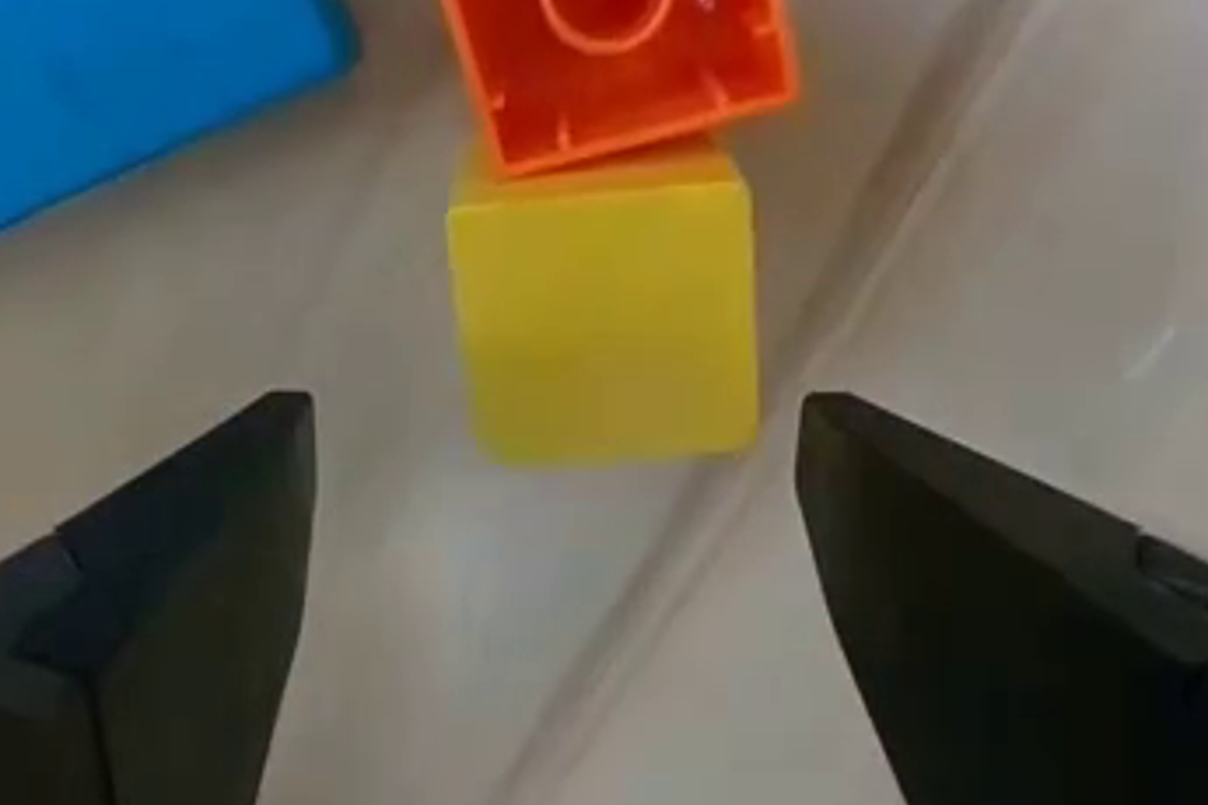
For an arm entering from the right edge of the camera's view, which of the longer smooth blue bar or the yellow cube at <600, 250> is first in line?

the yellow cube

Does a rightward nudge carry the longer smooth blue bar away from the centre or toward the centre of the image?

toward the centre

